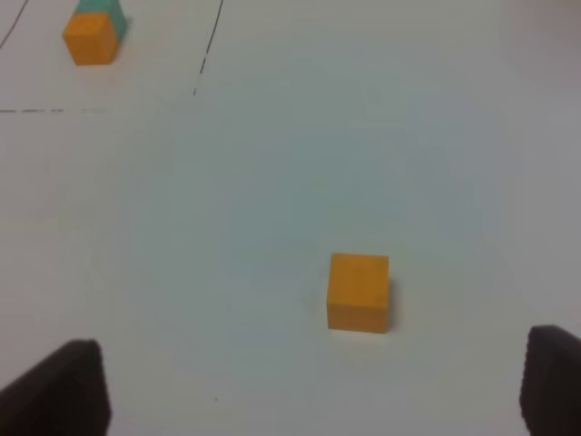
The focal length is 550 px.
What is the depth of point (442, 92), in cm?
52.7
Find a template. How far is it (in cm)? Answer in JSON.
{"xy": [91, 31], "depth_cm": 57.5}
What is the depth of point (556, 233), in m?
0.418
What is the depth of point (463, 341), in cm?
37.1
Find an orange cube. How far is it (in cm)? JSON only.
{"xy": [358, 292], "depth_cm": 36.4}
